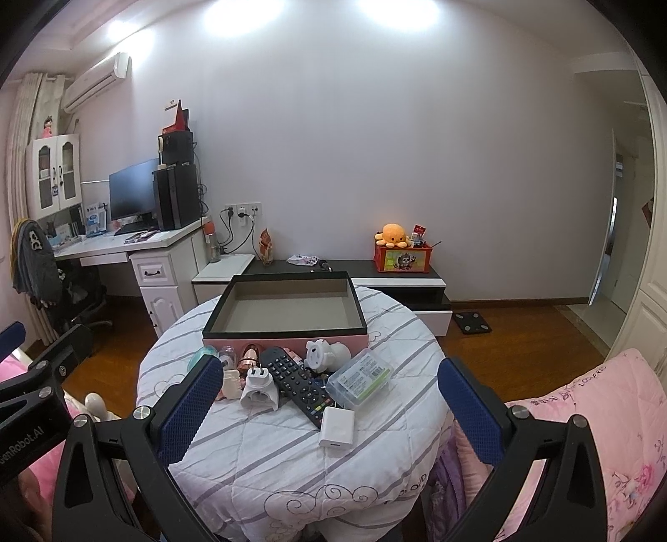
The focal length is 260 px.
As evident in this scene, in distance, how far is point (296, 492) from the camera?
0.217 meters

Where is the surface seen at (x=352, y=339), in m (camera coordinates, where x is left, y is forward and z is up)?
(-0.039, 0.419, -0.088)

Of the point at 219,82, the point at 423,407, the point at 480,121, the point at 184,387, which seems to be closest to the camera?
the point at 184,387

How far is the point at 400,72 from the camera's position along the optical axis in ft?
3.797

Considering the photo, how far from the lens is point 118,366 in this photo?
120.2 centimetres

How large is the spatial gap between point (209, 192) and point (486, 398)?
179.0 cm

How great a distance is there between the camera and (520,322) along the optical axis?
166.6 centimetres

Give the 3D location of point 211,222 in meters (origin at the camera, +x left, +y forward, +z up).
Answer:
(0.759, 1.504, 0.407)

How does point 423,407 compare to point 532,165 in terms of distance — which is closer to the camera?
point 423,407

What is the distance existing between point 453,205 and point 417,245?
414 mm

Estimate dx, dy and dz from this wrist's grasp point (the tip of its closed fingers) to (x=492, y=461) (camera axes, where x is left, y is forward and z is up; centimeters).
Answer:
(-5.2, -7.4, -2.0)

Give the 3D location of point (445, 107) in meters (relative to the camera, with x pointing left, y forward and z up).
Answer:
(-0.754, 1.244, 1.155)

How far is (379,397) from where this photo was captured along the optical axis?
34.7 centimetres

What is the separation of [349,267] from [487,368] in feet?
3.497

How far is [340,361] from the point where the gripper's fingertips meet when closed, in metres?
0.267

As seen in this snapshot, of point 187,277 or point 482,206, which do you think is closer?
point 187,277

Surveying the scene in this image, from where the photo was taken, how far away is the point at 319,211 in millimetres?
1581

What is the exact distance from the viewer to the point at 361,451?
0.266 metres

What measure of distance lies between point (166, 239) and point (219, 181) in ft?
1.930

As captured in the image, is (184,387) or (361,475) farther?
(361,475)

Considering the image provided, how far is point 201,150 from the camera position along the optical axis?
4.499 ft

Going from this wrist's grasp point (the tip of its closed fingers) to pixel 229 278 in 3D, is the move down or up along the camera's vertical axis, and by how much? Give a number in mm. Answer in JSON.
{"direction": "up", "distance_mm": 80}

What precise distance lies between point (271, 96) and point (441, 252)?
5.074 feet

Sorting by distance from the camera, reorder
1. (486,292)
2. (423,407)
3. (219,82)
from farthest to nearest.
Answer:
(486,292) → (219,82) → (423,407)

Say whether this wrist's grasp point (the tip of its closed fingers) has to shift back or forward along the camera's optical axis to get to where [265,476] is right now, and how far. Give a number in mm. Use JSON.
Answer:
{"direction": "forward", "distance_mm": 102}

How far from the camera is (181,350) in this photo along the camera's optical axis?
1.389ft

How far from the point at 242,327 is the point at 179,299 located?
98.2 cm
